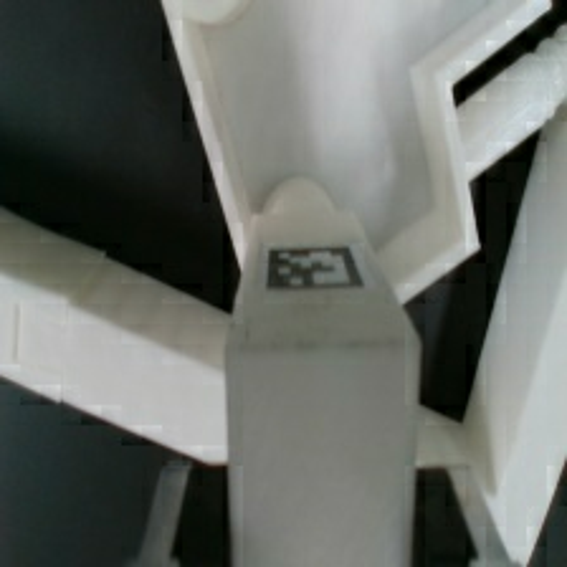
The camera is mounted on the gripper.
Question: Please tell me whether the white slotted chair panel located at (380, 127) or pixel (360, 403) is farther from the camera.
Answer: white slotted chair panel located at (380, 127)

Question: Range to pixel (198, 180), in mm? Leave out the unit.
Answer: 151

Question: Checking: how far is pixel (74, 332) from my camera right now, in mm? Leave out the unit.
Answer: 130

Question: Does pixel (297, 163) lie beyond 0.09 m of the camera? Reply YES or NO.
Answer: YES

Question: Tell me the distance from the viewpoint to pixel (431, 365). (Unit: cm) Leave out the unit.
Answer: 16.7

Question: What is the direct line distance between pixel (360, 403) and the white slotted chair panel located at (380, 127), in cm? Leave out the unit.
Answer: 9.9

